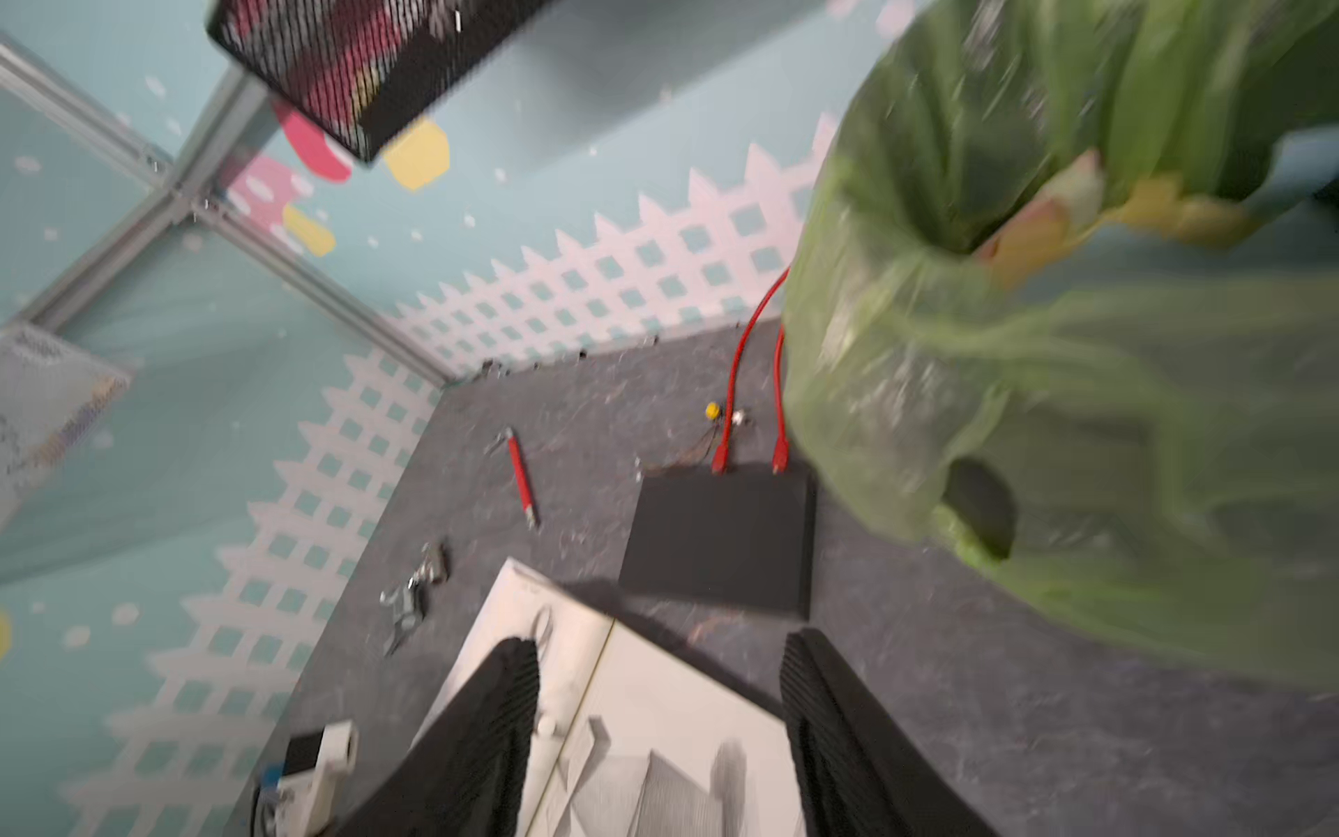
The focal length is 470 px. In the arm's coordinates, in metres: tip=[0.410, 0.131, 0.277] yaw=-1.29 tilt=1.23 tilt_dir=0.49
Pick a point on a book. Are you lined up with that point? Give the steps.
Book: pixel (657, 757)
Where the gripper would land if lowered straight down: (896, 781)
Offset right in the picture ~ -0.153 m
Offset up in the picture ~ 0.016 m
Picture right, in the arm's axes = (cos(yaw), sin(yaw)) = (cos(-1.29), sin(-1.29)) = (0.277, -0.961)
Picture up, in the arm's axes = (-sin(yaw), cos(yaw)) = (0.961, 0.277)
Move = offset right * picture right + offset up * picture up = -0.153 * (0.277, -0.961) + 0.016 * (0.961, 0.277) = (-0.027, 0.151) m
New position = tip + move = (0.410, 0.131) + (-0.027, 0.151) = (0.383, 0.282) m
Length of the move = sqrt((-0.027)**2 + 0.151**2) = 0.153 m
Lined up (within 0.02 m)? 0.153 >= 0.02, so no
